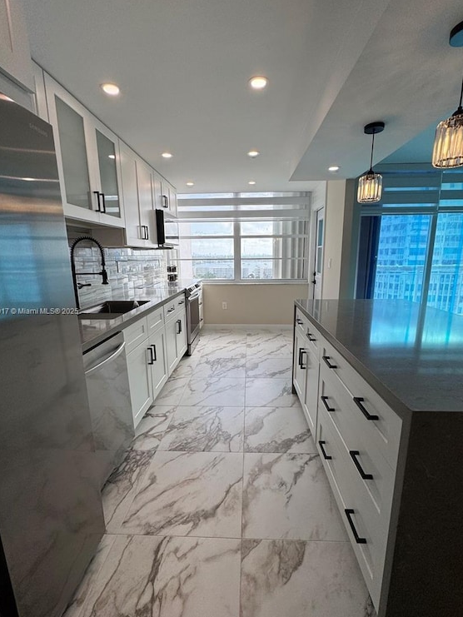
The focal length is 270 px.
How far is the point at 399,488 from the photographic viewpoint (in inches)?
29.5

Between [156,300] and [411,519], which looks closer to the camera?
[411,519]

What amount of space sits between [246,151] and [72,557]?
338cm

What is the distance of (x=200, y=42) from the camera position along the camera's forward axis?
143 centimetres

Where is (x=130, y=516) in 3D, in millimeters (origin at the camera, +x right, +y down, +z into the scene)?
(-548, 1132, 1458)

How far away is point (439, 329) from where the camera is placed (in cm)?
142

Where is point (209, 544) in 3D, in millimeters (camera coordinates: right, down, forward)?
(-106, 1146, 1295)

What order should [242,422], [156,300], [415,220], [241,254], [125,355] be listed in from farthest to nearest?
[241,254] > [415,220] > [156,300] > [242,422] > [125,355]

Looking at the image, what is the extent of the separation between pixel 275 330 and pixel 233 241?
6.12 ft

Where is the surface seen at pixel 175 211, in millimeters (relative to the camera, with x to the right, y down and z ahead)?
(-918, -1594, 4459)

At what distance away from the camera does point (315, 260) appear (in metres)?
4.89

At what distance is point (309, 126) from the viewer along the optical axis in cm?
221

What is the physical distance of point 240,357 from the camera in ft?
12.3

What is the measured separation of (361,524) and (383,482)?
34 cm

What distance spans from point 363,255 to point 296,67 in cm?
278

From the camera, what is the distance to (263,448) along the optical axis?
194 centimetres

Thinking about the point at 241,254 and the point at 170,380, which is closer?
the point at 170,380

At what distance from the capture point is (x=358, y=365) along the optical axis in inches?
40.7

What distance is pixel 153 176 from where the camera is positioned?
11.3 ft

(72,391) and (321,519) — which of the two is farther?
(321,519)

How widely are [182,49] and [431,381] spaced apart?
1963 mm

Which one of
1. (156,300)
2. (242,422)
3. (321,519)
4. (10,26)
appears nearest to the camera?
(10,26)

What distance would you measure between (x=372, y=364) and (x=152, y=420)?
76.8 inches
